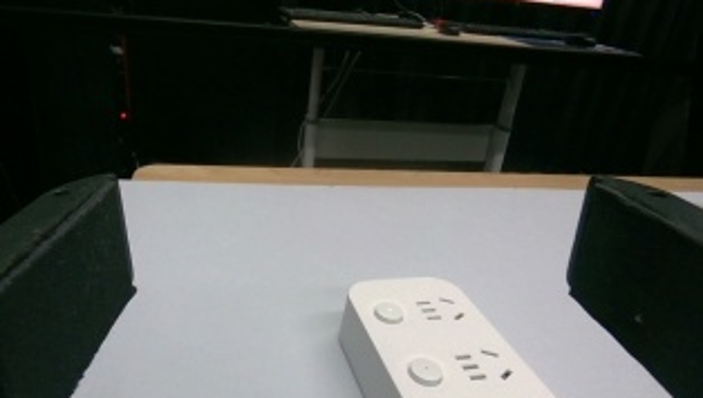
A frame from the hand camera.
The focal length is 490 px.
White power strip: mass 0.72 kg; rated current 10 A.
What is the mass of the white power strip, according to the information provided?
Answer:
0.72 kg
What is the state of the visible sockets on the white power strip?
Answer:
The visible sockets are empty, with nothing plugged into them.
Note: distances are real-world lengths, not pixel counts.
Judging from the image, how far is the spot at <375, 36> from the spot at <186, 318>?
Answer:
Roughly 1130mm
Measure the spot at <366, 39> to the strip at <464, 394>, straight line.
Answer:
Roughly 1168mm
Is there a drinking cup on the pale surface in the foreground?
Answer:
No, there is not.
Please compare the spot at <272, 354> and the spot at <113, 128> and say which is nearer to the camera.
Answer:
The spot at <272, 354>
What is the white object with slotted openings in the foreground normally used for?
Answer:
It is normally used to supply mains electricity to several devices.
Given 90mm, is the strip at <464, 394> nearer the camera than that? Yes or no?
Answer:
No
